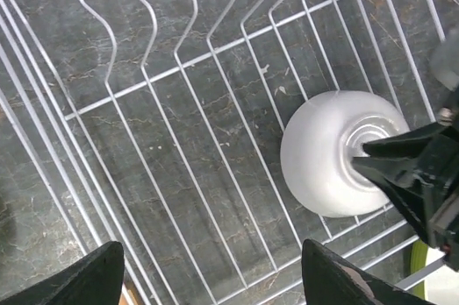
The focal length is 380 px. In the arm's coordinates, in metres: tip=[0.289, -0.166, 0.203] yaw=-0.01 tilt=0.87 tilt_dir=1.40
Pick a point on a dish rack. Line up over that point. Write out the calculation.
Dish rack: at (151, 85)
Going straight down, the gripper lands at: (173, 218)
Offset right in the picture ≈ -0.018 m
Offset up in the picture ≈ 0.115 m
Picture right, in the arm's axes = (cos(yaw), sin(yaw)) = (cos(-0.01), sin(-0.01)) = (1.000, -0.010)
Picture up, in the arm's axes = (-sin(yaw), cos(yaw)) = (0.010, 1.000)
Move = offset right × picture right + offset up × picture up = -0.018 × (1.000, -0.010) + 0.115 × (0.010, 1.000) = (-0.017, 0.115) m
New position = tip + move = (0.289, -0.166) + (-0.017, 0.115) = (0.272, -0.051) m
Length of the move = √((-0.017)² + 0.115²) = 0.116 m
Lined up before moving (within 0.02 m)? 0.116 ≥ 0.02, so no
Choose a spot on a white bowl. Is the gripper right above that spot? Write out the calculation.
White bowl: at (342, 118)
Going straight down, the gripper lands at: (173, 218)
Offset right in the picture ≈ 0.122 m
Offset up in the picture ≈ 0.078 m
Picture right, in the arm's axes = (cos(yaw), sin(yaw)) = (cos(-0.01), sin(-0.01)) = (1.000, -0.010)
Picture up, in the arm's axes = (-sin(yaw), cos(yaw)) = (0.010, 1.000)
Move = offset right × picture right + offset up × picture up = 0.122 × (1.000, -0.010) + 0.078 × (0.010, 1.000) = (0.123, 0.077) m
New position = tip + move = (0.289, -0.166) + (0.123, 0.077) = (0.412, -0.089) m
Length of the move = √(0.123² + 0.077²) = 0.145 m
Lined up (within 0.02 m)? 0.145 ≥ 0.02, so no
